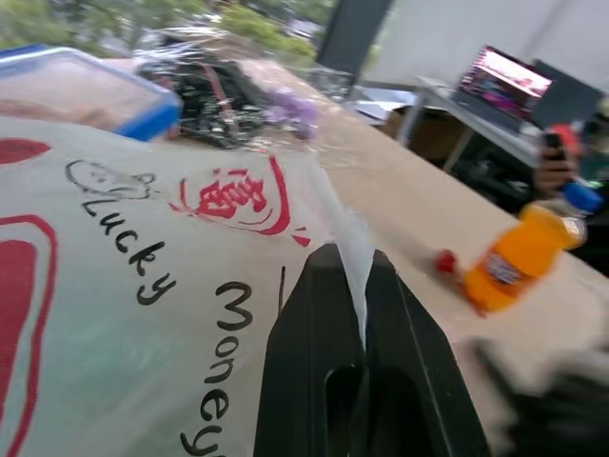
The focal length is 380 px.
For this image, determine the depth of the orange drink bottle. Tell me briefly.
Depth: 369 mm.
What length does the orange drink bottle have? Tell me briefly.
My estimate is 156 mm.
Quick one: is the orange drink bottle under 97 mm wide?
Yes.
